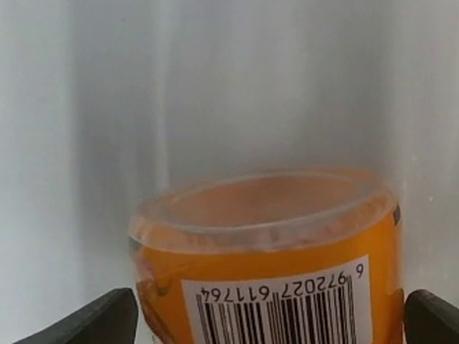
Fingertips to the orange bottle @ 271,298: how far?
about 4.4 centimeters
